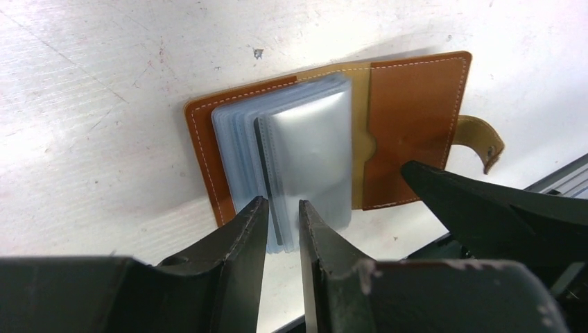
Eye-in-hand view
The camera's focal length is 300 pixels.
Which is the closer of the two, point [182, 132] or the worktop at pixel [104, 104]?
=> the worktop at pixel [104, 104]
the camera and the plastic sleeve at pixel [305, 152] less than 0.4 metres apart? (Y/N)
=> Y
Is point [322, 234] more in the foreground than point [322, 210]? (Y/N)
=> Y
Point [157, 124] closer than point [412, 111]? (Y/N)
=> Y
